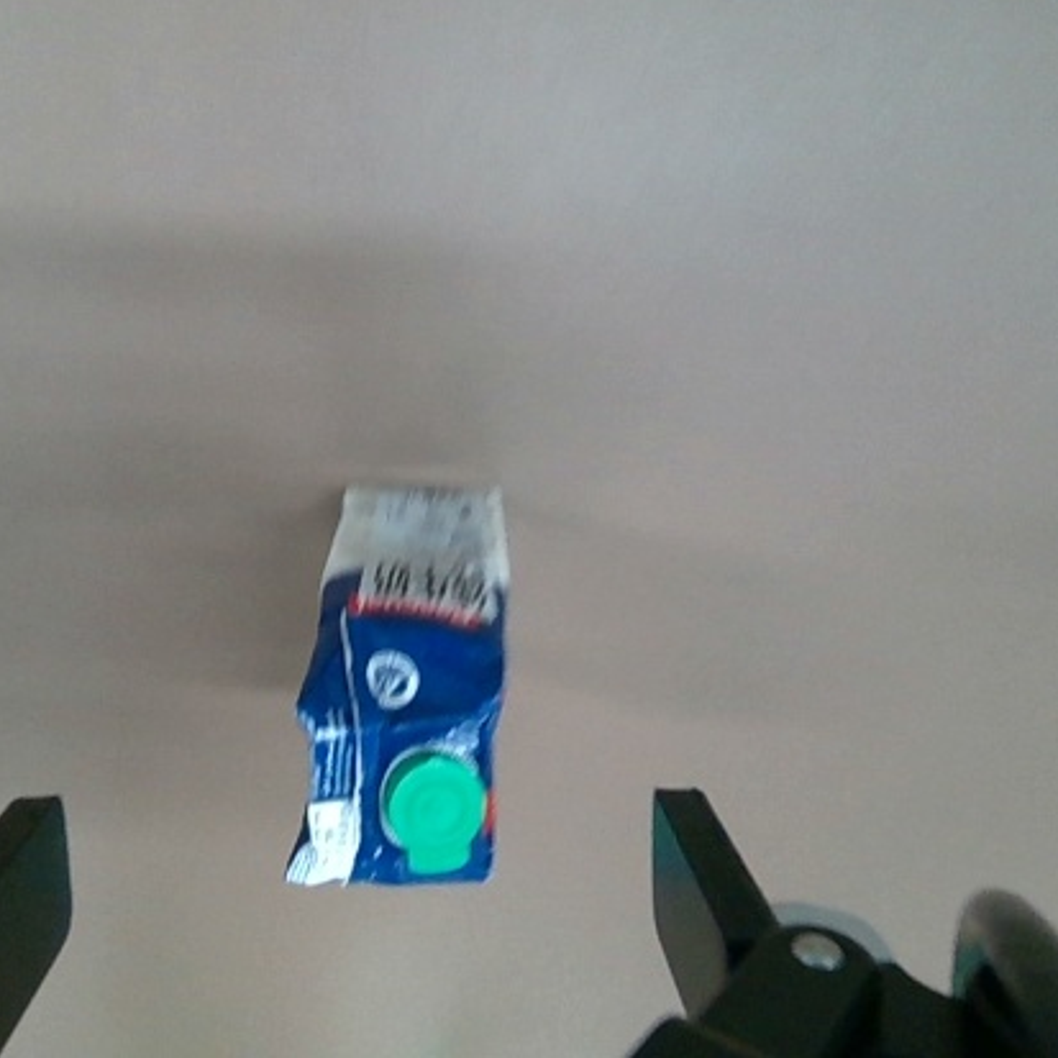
Does the green cap measure less than 1.3 cm from side to side? Answer: nope
Range to the green cap (cm)? Tell me briefly. Answer: Around 30.3 cm.
